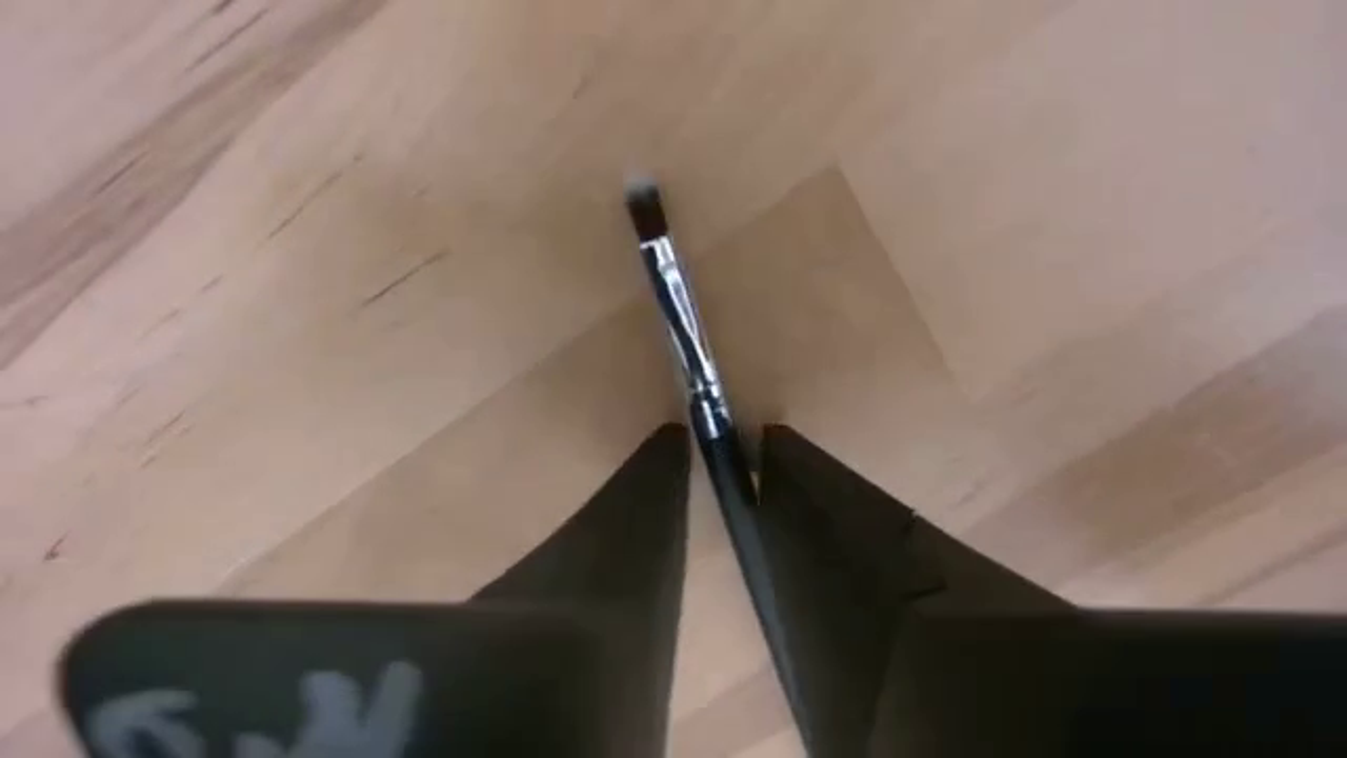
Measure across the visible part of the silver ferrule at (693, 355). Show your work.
Actual size ≈ 2.9 cm
Opposite edges: (656, 238), (719, 437)
Size in the image = √((719 - 656)² + (437 - 238)²) = 209 px
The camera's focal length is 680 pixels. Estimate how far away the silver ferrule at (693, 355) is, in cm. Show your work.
Depth = focal length × actual size / size in the image = 680 × 2.9 / 209 = 9.4 cm
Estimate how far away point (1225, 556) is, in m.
0.114
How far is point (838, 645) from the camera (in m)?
0.068
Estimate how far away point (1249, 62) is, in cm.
8.0
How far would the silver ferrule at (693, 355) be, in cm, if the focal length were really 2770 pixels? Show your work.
Depth = focal length × actual size / size in the image = 2770 × 2.9 / 209 = 38.4 cm
